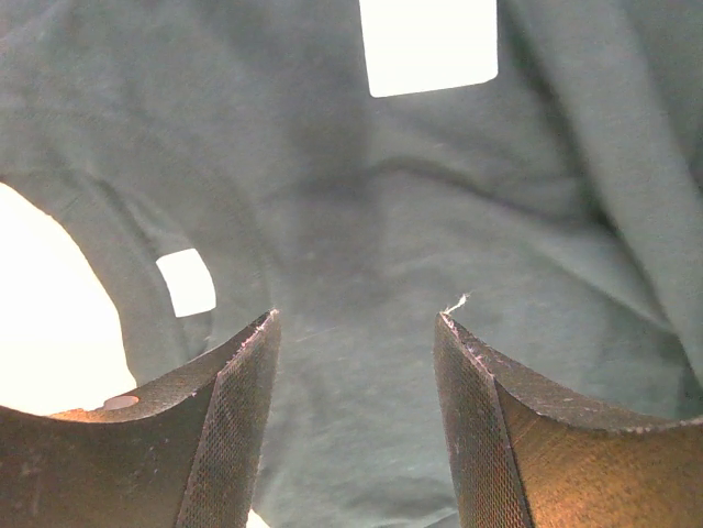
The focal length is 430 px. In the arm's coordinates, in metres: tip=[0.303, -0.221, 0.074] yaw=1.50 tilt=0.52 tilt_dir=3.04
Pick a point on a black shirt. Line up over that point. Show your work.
Black shirt: pixel (363, 220)
Where the gripper would land: (355, 267)
Error right in the image ≈ 0.003 m
Error up in the image ≈ 0.023 m
Image right, in the arm's axes = (cos(yaw), sin(yaw)) = (cos(1.50), sin(1.50)) = (0.071, 0.997)
Image up, in the arm's axes = (-sin(yaw), cos(yaw)) = (-0.997, 0.071)
Move = error right × image right + error up × image up = 0.003 × (0.071, 0.997) + 0.023 × (-0.997, 0.071) = (-0.023, 0.005) m
Goal = tip + move = (0.303, -0.221) + (-0.023, 0.005) = (0.280, -0.216) m
Length of the move = √((-0.023)² + 0.005²) = 0.024 m
Lined up to begin with (within 0.02 m)? 0.024 ≥ 0.02, so no
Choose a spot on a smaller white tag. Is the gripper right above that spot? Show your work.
Smaller white tag: pixel (188, 281)
Where the gripper would land: (355, 267)
Error right in the image ≈ -0.082 m
Error up in the image ≈ -0.007 m
Image right, in the arm's axes = (cos(yaw), sin(yaw)) = (cos(1.50), sin(1.50)) = (0.071, 0.997)
Image up, in the arm's axes = (-sin(yaw), cos(yaw)) = (-0.997, 0.071)
Move = error right × image right + error up × image up = -0.082 × (0.071, 0.997) + (-0.007) × (-0.997, 0.071) = (0.001, -0.082) m
Goal = tip + move = (0.303, -0.221) + (0.001, -0.082) = (0.304, -0.303) m
Length of the move = √(0.001² + (-0.082)²) = 0.082 m
Lined up (within 0.02 m)? 0.082 ≥ 0.02, so no
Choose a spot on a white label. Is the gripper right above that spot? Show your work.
White label: pixel (428, 45)
Where the gripper would land: (355, 267)
Error right in the image ≈ 0.029 m
Error up in the image ≈ 0.095 m
Image right, in the arm's axes = (cos(yaw), sin(yaw)) = (cos(1.50), sin(1.50)) = (0.071, 0.997)
Image up, in the arm's axes = (-sin(yaw), cos(yaw)) = (-0.997, 0.071)
Move = error right × image right + error up × image up = 0.029 × (0.071, 0.997) + 0.095 × (-0.997, 0.071) = (-0.093, 0.036) m
Goal = tip + move = (0.303, -0.221) + (-0.093, 0.036) = (0.210, -0.185) m
Length of the move = √((-0.093)² + 0.036²) = 0.100 m
Lined up (within 0.02 m)? 0.100 ≥ 0.02, so no
